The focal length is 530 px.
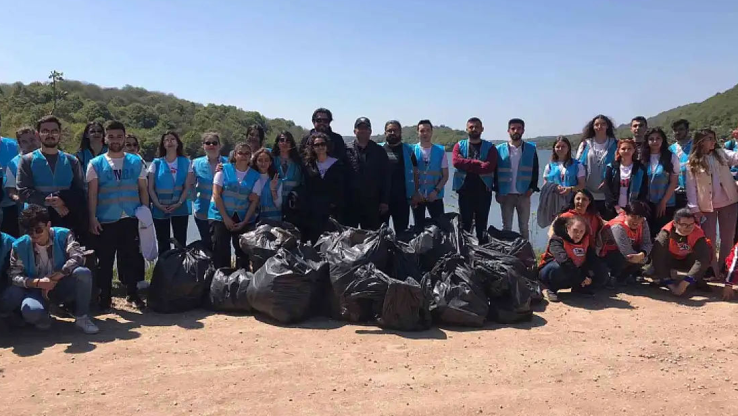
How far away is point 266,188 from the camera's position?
17.8 ft

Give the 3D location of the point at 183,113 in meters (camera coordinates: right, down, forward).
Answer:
(-16.02, -8.17, 45.89)

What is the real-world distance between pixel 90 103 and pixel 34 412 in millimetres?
41208

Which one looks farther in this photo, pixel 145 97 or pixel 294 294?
pixel 145 97

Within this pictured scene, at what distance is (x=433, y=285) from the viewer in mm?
4604

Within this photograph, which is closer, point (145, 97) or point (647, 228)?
point (647, 228)

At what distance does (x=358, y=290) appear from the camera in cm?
437

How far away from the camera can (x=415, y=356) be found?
3.73 m

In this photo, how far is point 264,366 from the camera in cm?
353

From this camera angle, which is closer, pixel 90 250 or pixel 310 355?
pixel 310 355

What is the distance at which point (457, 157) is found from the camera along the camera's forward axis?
6.20 metres

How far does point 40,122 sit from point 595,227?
5.20m

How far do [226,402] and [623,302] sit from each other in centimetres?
395

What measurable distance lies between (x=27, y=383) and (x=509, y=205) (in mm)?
5053

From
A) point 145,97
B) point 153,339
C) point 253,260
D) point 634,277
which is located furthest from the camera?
point 145,97

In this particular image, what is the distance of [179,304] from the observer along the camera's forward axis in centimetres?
475

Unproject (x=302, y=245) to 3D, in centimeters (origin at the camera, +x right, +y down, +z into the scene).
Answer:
(-61, 35, 491)

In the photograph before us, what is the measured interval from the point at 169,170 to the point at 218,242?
0.91 m

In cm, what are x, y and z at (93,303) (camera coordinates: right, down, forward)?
(-246, 85, 476)

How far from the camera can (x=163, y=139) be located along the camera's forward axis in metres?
5.52

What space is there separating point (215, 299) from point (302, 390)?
1.88 m

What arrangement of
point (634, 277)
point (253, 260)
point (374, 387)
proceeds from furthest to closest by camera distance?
1. point (634, 277)
2. point (253, 260)
3. point (374, 387)

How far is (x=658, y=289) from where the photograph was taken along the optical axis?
5.64 metres
